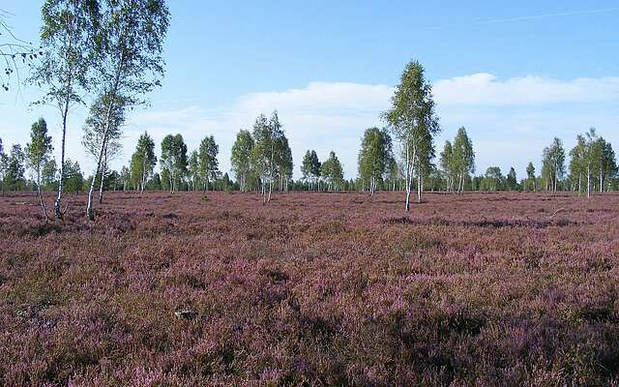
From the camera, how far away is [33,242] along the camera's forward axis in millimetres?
12609

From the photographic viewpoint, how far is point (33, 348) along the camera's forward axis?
4.76 meters

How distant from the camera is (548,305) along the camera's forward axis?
655 centimetres

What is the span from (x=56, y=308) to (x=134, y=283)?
1.55 metres

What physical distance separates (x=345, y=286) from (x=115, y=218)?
1498 cm

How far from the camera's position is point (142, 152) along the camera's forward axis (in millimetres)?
72250

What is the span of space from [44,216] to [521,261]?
794 inches

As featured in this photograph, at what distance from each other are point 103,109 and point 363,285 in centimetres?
2215

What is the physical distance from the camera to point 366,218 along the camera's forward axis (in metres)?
23.1

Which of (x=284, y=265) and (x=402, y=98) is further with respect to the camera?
(x=402, y=98)

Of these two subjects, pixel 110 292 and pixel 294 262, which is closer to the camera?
pixel 110 292

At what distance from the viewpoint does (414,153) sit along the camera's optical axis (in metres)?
34.1

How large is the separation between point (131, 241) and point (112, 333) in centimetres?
905

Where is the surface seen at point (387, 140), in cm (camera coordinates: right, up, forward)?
(1446, 979, 7594)

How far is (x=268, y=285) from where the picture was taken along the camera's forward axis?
315 inches

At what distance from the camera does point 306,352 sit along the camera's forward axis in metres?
4.69

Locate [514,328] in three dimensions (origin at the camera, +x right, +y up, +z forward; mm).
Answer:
(2641, -1742, 5277)

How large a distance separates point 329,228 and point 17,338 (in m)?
13.8

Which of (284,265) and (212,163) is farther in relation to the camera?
(212,163)

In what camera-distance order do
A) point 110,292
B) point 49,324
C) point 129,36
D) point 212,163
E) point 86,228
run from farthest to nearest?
point 212,163
point 129,36
point 86,228
point 110,292
point 49,324

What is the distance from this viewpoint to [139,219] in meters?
19.3

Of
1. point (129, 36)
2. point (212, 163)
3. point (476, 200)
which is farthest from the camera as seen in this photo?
point (212, 163)

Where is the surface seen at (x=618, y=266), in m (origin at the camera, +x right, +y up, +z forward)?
(7.31, -1.73, 9.67)
